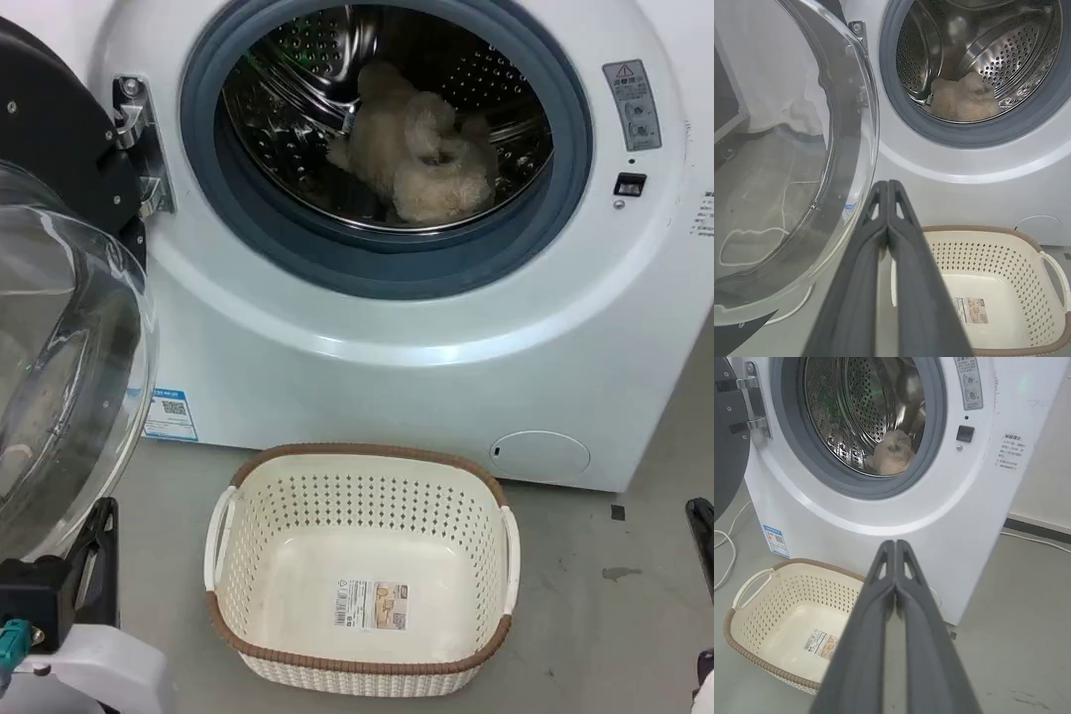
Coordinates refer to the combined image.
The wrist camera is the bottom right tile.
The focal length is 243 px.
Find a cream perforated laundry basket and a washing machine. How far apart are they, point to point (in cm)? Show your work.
Cream perforated laundry basket: pixel (790, 624), depth: about 62.4 cm
Washing machine: pixel (890, 520), depth: about 51.9 cm
Gap across the image: about 36.8 cm
Depth gap = 62.4 - 51.9 = 10.5 cm
Distance = sqrt(gap across the image^2 + depth gap^2) = sqrt(36.8^2 + 10.5^2) = 38.3 cm
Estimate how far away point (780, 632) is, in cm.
60.5
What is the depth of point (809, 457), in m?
0.521
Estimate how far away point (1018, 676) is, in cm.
55.4
